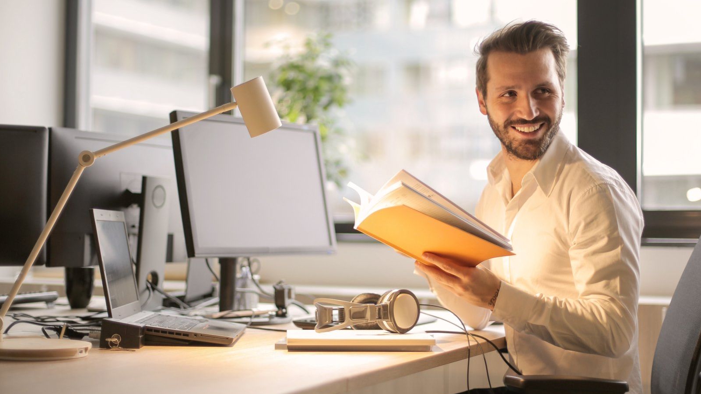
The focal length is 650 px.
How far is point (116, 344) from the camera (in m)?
1.282
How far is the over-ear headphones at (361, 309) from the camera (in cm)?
139.2
